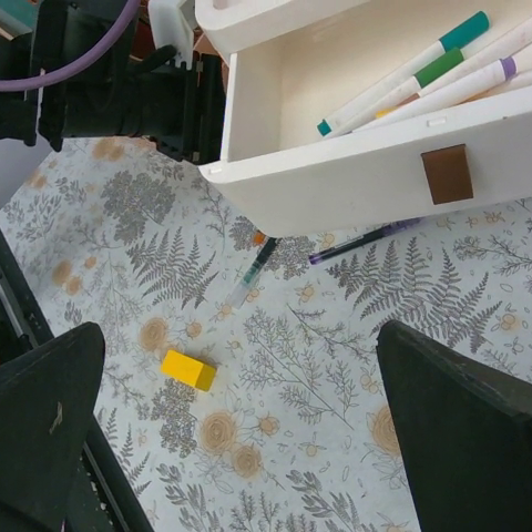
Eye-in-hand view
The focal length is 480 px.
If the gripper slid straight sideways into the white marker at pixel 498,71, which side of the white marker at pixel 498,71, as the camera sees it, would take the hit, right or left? left
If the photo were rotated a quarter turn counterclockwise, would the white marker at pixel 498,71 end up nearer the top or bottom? top
